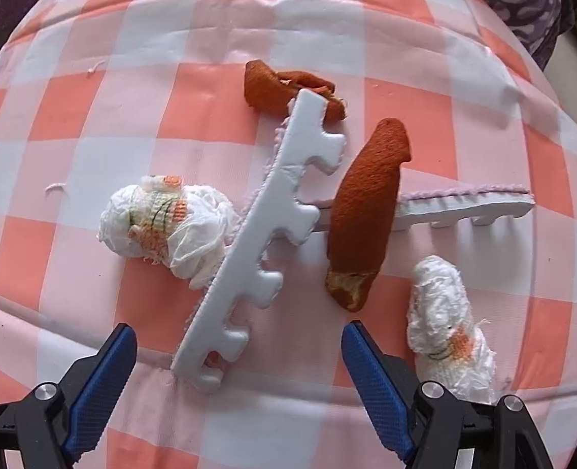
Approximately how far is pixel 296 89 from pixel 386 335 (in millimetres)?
124

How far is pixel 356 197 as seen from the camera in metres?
0.110

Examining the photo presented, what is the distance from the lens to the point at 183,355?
0.118 m

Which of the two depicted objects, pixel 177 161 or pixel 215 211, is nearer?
pixel 215 211

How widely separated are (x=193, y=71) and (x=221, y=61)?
0.018 meters

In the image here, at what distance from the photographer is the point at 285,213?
11.5 cm

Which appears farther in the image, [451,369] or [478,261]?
[478,261]

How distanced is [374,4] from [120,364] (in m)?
0.250

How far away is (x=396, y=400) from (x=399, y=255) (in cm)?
8.3

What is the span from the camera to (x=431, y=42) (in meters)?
0.163

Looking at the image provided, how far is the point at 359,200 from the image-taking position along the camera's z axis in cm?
11.0

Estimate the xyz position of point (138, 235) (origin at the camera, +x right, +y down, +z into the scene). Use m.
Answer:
(-0.059, 0.000, 0.115)

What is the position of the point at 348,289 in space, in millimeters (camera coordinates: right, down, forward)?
(26, 23, 132)

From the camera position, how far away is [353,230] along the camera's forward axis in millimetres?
114

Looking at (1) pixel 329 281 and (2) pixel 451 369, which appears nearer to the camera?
(2) pixel 451 369

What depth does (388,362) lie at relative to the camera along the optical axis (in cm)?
9.0

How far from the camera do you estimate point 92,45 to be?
0.168 m
